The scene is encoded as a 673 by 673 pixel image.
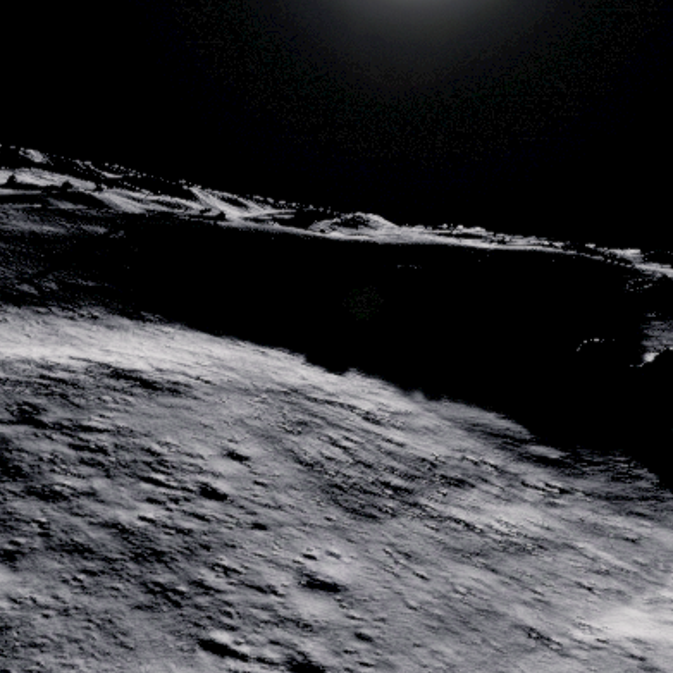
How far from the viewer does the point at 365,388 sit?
33.7m

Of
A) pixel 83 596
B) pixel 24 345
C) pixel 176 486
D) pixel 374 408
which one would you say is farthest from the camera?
pixel 24 345

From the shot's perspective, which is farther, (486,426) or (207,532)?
(486,426)

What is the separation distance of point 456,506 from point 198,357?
65.2 feet

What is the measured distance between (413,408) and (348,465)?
32.5ft

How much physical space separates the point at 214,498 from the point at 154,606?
5362 mm

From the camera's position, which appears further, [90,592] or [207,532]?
[207,532]

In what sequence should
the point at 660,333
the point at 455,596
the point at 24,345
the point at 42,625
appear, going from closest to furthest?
the point at 42,625, the point at 455,596, the point at 24,345, the point at 660,333

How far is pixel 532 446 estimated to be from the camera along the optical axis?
2803cm

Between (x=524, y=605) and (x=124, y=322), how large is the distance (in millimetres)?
34316

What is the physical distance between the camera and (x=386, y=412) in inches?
1173

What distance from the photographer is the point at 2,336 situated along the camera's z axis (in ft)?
110

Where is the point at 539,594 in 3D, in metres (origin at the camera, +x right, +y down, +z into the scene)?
(6.36, 8.10, 16.03)

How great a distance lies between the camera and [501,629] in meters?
14.2

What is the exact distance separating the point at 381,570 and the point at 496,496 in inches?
328

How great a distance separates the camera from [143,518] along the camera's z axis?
1667 cm

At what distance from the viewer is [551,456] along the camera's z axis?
1062 inches

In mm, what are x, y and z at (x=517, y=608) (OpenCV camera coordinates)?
(5389, 8124, 15224)

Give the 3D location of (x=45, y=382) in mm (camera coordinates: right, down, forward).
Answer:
(-13621, 2383, 26142)

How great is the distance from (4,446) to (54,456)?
6.22ft

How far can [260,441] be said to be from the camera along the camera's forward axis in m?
23.2

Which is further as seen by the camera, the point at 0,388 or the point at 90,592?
the point at 0,388

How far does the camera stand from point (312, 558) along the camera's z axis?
1600cm
